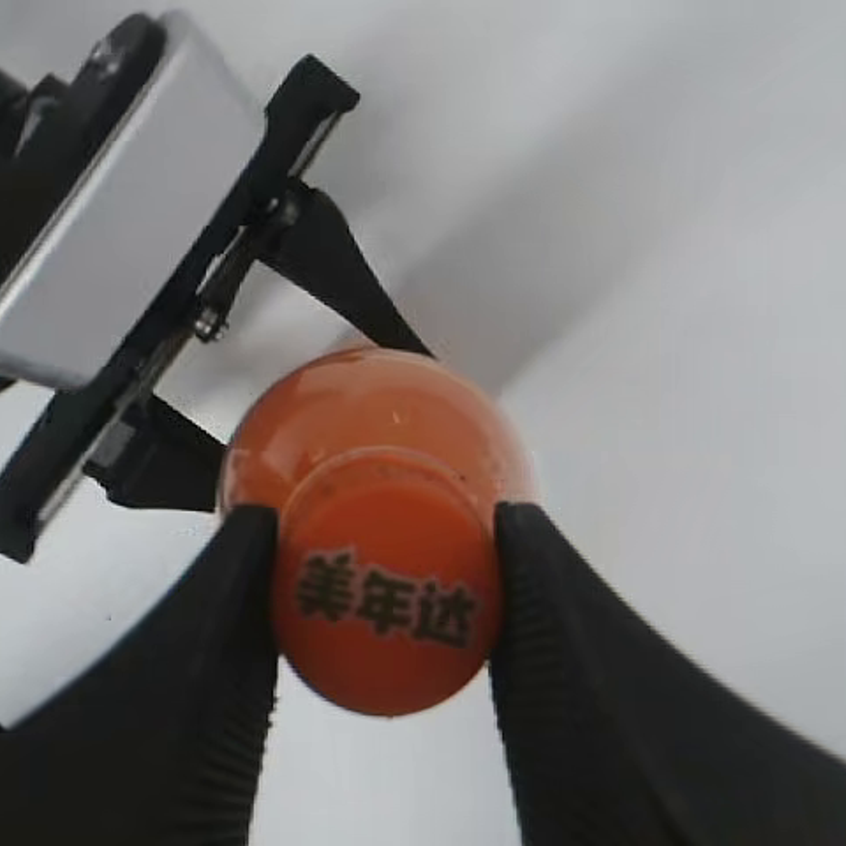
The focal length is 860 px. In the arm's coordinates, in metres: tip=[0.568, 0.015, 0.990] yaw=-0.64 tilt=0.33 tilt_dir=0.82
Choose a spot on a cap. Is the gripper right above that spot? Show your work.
Cap: at (385, 601)
Going straight down, the gripper lands at: (388, 572)
Error right in the image ≈ -0.002 m
Error up in the image ≈ 0.002 m
Image right, in the arm's axes = (cos(yaw), sin(yaw)) = (cos(-0.64), sin(-0.64)) = (0.802, -0.597)
Image up, in the arm's axes = (-sin(yaw), cos(yaw)) = (0.597, 0.802)
Move = error right × image right + error up × image up = -0.002 × (0.802, -0.597) + 0.002 × (0.597, 0.802) = (0.000, 0.003) m
Goal = tip + move = (0.568, 0.015) + (0.000, 0.003) = (0.568, 0.018) m
Length of the move = √(0.000² + 0.003²) = 0.003 m
Lined up (within 0.02 m)? 0.003 < 0.02, so yes
